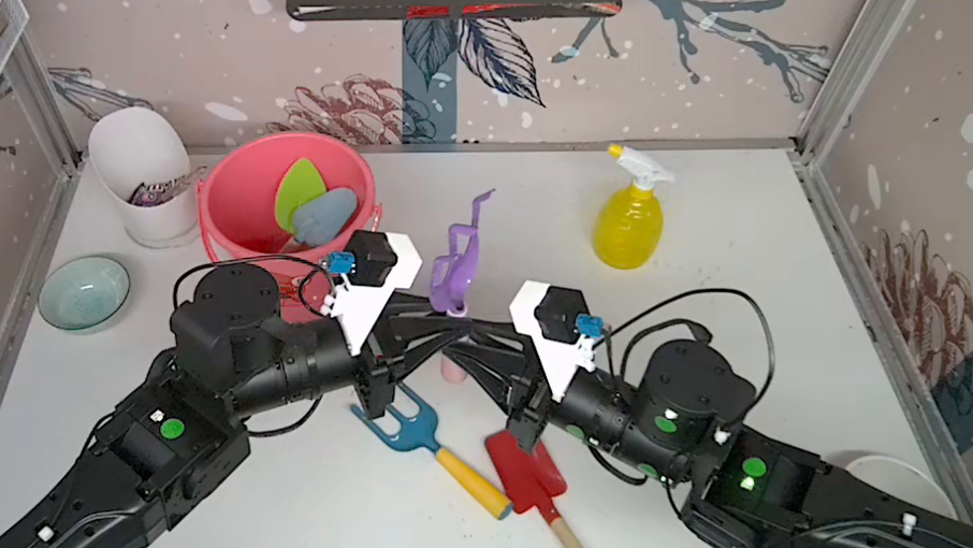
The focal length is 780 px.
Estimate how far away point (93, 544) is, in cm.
47.2
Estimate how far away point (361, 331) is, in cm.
57.3
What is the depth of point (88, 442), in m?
0.510
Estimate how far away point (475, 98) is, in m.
1.233
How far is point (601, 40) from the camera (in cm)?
116.5
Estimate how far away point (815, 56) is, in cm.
119.3
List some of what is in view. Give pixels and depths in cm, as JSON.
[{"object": "yellow spray bottle", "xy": [630, 219], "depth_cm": 102.1}, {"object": "white paper cup", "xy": [140, 156], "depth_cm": 105.0}, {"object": "small green ceramic bowl", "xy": [74, 291], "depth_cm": 102.9}]
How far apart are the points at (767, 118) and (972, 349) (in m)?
0.445
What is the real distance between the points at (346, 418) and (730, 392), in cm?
52.2
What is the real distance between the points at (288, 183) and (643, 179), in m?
0.459
